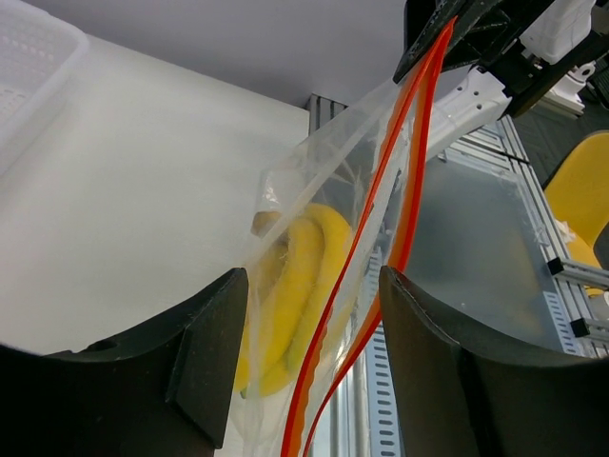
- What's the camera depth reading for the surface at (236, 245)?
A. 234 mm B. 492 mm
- B.
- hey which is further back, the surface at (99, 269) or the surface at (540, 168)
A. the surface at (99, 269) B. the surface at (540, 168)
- B.
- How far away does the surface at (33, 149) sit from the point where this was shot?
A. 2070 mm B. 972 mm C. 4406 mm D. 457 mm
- D.
